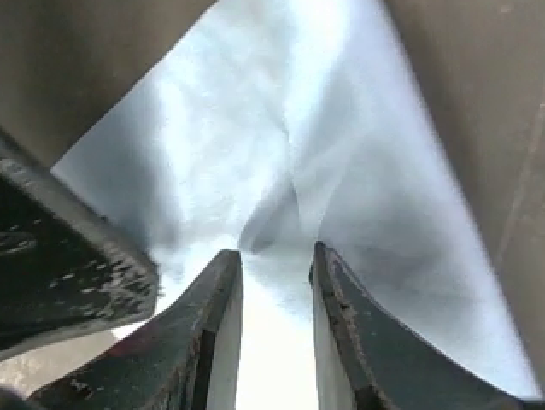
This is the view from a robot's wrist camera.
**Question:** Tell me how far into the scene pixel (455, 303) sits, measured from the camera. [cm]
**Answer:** about 14.5 cm

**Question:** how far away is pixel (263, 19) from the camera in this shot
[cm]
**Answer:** about 13.8 cm

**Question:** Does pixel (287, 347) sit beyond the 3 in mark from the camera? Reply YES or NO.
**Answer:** YES

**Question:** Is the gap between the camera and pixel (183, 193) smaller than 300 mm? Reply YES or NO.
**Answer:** YES

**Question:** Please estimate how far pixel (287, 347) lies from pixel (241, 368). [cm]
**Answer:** about 1.4 cm

